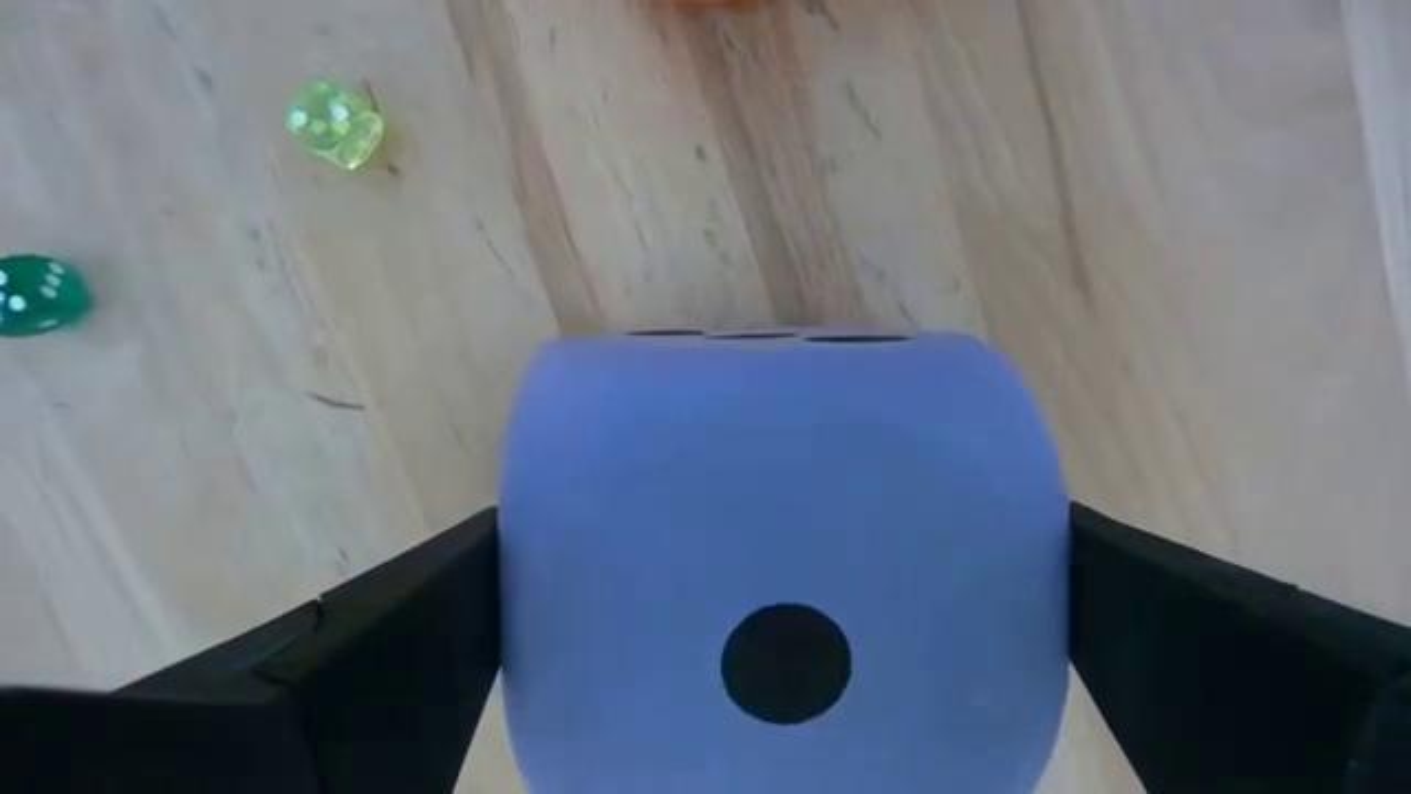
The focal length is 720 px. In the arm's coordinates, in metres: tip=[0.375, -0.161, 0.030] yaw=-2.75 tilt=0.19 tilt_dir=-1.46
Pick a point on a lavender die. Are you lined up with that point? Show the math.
Lavender die: pixel (785, 550)
Going straight down, the gripper lands at: (777, 528)
Offset right in the picture ≈ -0.002 m
Offset up in the picture ≈ 0.005 m (measured parallel to the ground, though from here the point appears below the landing spot)
Picture right, in the arm's axes = (cos(yaw), sin(yaw)) = (cos(-2.75), sin(-2.75)) = (-0.924, -0.382)
Picture up, in the arm's axes = (-sin(yaw), cos(yaw)) = (0.382, -0.924)
Move = offset right × picture right + offset up × picture up = -0.002 × (-0.924, -0.382) + 0.005 × (0.382, -0.924) = (0.004, -0.004) m
Target = tip + move = (0.375, -0.161) + (0.004, -0.004) = (0.379, -0.165) m
Length of the move = √(0.004² + (-0.004)²) = 0.006 m
Lined up (within 0.02 m)? 0.006 < 0.02, so yes
